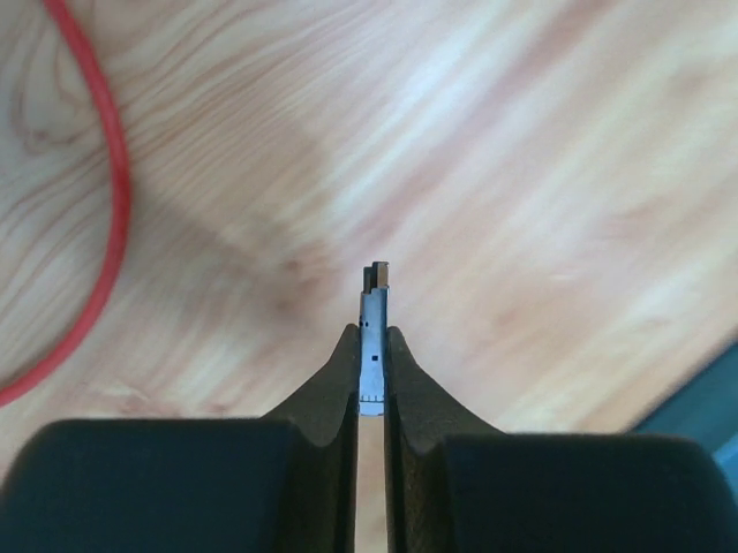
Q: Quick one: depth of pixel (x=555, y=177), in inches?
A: 8.1 in
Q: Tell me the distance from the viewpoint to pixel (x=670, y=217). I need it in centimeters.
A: 24.2 cm
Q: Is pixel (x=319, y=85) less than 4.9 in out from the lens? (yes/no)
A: no
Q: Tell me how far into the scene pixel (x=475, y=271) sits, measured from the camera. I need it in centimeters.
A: 21.7 cm
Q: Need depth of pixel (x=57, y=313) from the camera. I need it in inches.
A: 6.5 in
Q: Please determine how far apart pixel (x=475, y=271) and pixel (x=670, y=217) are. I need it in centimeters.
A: 11.8 cm
